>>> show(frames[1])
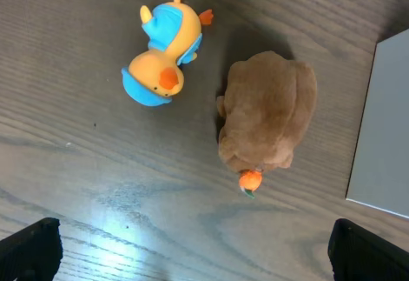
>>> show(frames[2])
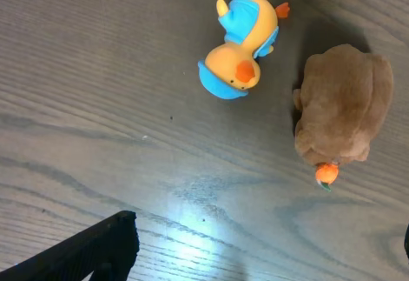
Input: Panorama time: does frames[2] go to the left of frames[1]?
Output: yes
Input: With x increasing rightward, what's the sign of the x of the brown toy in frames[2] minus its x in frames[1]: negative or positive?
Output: positive
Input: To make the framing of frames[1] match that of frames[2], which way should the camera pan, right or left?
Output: left
